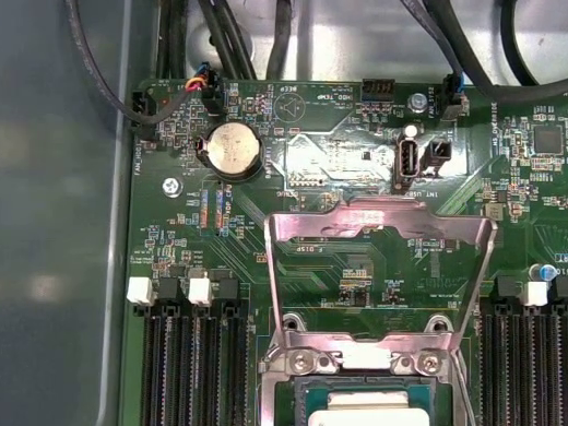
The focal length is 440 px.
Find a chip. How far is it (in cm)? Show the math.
Location: (547, 142)
Endpoints: (534, 139), (561, 139)
Span in pixels = 561 - 534 = 27 px
Physical span ≈ 1.1 cm
Distance = focal length * physical span / span in pixels = 440 * 1.1 / 27 = 17.9 cm
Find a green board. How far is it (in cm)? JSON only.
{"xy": [329, 141], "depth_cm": 16.9}
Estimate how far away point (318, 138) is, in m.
0.169
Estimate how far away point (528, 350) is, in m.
0.159
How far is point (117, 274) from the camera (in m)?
0.159
